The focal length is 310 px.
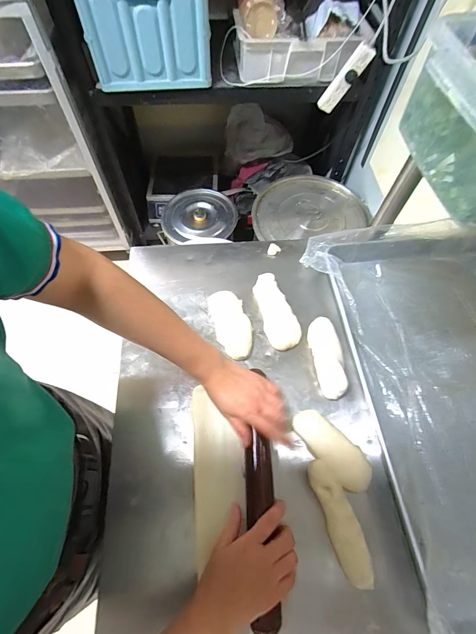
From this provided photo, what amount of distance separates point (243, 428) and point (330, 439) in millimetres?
140

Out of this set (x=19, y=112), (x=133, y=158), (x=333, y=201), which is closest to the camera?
(x=19, y=112)

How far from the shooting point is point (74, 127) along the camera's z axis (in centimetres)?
105.7

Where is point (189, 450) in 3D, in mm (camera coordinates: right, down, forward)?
(-77, 210, 471)

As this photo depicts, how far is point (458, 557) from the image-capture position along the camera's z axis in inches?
16.18

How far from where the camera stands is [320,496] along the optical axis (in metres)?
0.417

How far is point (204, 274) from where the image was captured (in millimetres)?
627

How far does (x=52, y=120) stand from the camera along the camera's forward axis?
1028mm

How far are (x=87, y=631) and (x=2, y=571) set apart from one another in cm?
138.9

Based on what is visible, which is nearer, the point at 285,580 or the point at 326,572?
the point at 285,580

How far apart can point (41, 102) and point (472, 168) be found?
1.219 m

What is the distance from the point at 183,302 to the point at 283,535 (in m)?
0.405

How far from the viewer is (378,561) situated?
44.4cm

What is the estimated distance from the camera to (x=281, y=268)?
0.650m

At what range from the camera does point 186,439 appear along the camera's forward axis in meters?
0.477

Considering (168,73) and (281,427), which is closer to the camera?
(281,427)

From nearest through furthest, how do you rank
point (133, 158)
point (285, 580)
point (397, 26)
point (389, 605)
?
point (285, 580), point (389, 605), point (397, 26), point (133, 158)

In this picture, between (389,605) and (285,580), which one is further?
(389,605)

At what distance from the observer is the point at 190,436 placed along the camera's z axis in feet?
1.574

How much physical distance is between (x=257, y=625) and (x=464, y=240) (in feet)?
2.386

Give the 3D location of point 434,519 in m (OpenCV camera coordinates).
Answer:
(0.278, 0.290, 0.434)

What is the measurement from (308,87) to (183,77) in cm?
41.4

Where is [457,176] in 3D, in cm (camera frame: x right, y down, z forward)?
(20.2, -12.9, 29.0)
